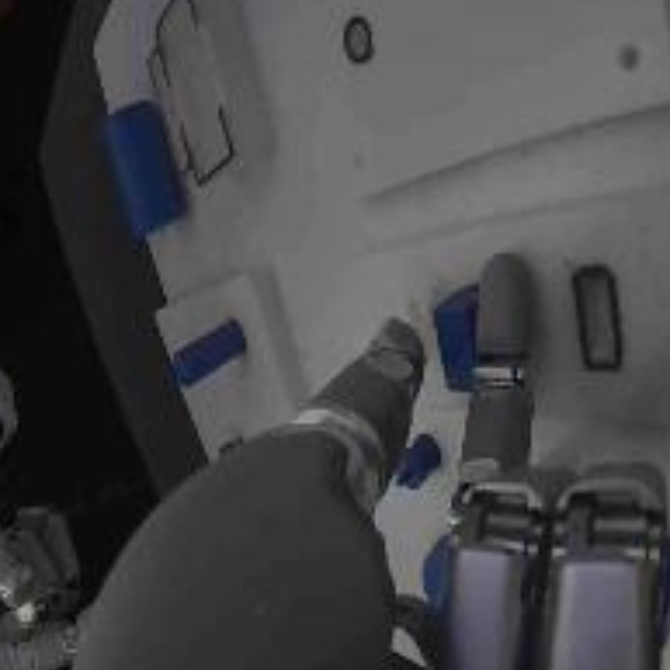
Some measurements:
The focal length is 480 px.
camera to the surface at (x=518, y=255) longer than camera to the surface at (x=216, y=269)?
A. Yes
B. No
B
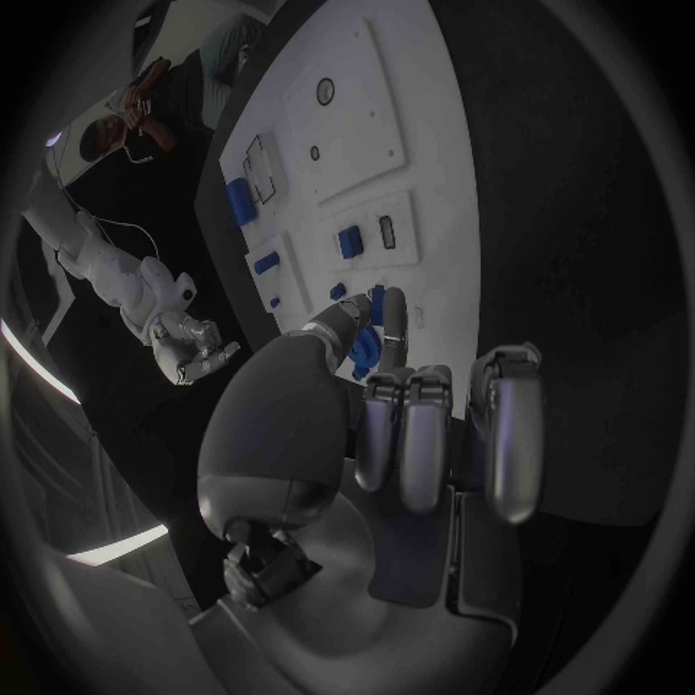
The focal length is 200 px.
camera to the surface at (x=490, y=322) longer than camera to the surface at (x=294, y=159)?
A. No
B. Yes
A
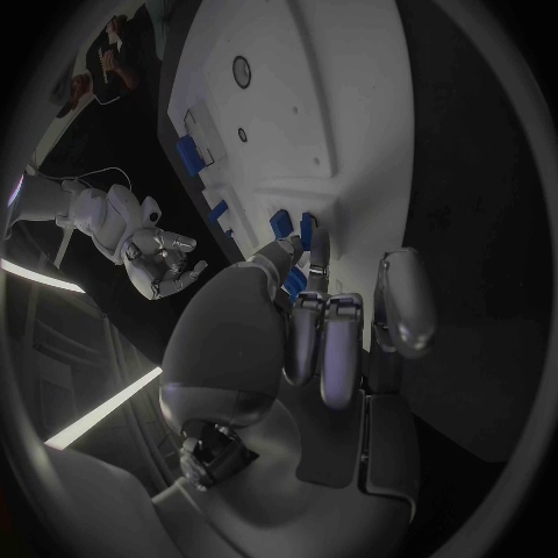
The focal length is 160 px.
camera to the surface at (x=342, y=134) longer than camera to the surface at (x=194, y=191)?
A. Yes
B. No
B
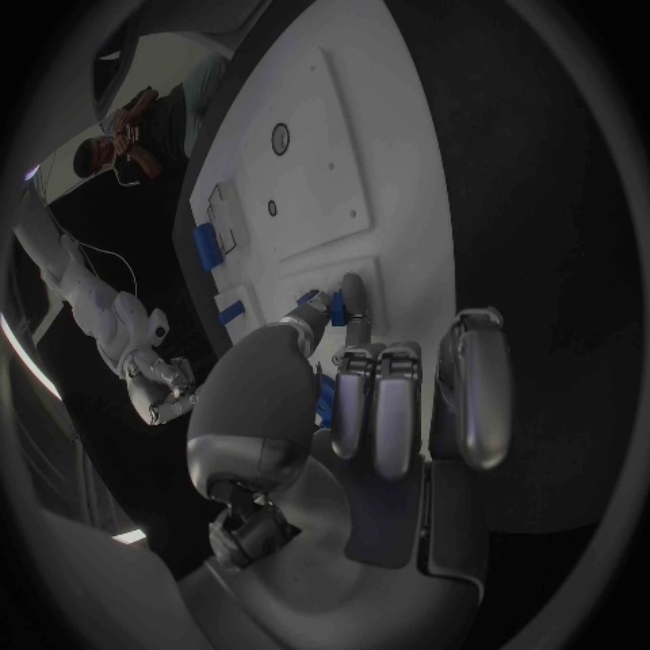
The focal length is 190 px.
camera to the surface at (x=306, y=161) longer than camera to the surface at (x=243, y=312)?
A. Yes
B. No
B
